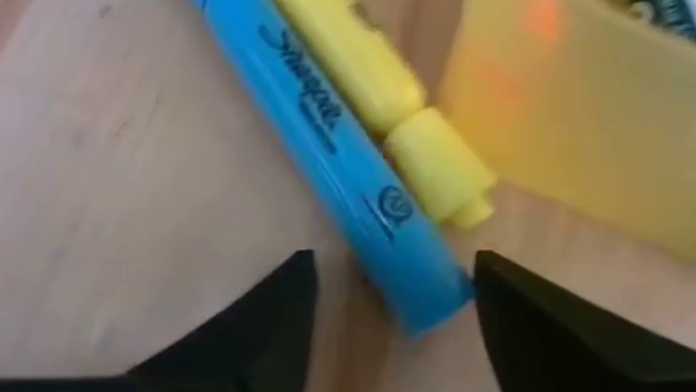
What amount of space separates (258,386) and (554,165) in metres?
0.080

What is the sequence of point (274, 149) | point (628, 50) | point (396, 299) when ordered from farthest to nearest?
point (274, 149) > point (396, 299) > point (628, 50)

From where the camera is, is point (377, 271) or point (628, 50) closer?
point (628, 50)

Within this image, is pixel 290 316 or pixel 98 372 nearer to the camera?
pixel 290 316

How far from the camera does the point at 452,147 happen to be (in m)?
0.107

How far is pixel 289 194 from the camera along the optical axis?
0.117 meters

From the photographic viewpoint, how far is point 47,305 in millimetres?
104

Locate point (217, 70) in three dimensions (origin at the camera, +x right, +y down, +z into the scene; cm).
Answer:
(-3.4, -3.3, 12.5)

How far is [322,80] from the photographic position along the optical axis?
10.8 centimetres

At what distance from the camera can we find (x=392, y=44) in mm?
134

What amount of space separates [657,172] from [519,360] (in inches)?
1.80

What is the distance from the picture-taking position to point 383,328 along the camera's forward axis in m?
0.110

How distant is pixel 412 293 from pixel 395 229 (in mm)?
14

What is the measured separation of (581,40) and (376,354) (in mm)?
76

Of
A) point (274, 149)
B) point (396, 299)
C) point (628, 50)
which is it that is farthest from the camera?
point (274, 149)

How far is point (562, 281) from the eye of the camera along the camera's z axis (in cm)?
11.8

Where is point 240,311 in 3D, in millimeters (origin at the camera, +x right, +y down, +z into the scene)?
(-17, 18, 75)

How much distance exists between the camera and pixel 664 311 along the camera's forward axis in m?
0.118

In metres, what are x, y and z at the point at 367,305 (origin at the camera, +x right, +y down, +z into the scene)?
(0.005, 0.026, 0.111)

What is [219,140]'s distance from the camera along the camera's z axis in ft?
0.392

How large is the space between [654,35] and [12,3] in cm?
14.6

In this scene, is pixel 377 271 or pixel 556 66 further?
pixel 377 271

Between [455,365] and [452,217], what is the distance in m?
0.034
